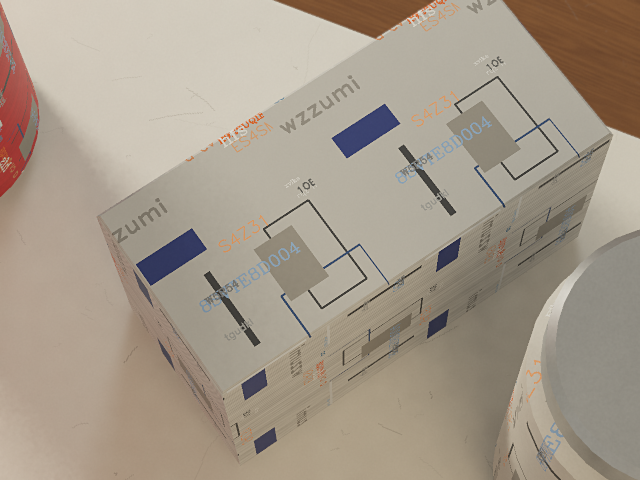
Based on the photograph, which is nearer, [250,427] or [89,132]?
[250,427]

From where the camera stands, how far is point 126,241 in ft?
1.467

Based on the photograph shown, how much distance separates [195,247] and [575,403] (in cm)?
11.4

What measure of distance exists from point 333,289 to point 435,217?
0.106 ft

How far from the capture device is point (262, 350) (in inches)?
17.19

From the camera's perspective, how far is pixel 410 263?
444mm

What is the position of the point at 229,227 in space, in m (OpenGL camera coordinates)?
(-0.023, 0.003, -0.448)

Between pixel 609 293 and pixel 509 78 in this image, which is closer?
pixel 609 293

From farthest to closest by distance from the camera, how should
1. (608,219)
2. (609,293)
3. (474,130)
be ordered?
1. (608,219)
2. (474,130)
3. (609,293)

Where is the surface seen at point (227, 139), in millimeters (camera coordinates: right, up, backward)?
(-24, 26, -457)

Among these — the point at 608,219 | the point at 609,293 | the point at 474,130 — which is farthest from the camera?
the point at 608,219

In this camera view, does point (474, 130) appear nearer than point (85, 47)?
Yes

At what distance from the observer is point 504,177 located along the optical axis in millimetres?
452

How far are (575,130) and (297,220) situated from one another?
7.6 centimetres

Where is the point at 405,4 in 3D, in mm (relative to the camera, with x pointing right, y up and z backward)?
(67, 185, -1383)

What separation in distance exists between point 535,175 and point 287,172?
0.064m

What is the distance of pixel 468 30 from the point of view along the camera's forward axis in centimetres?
46.6

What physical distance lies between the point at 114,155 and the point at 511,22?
0.457ft

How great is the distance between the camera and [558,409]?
384 millimetres

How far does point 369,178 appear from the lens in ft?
1.483

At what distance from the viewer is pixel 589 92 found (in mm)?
1354

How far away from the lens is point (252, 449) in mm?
497

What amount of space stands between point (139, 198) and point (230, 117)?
0.098 metres
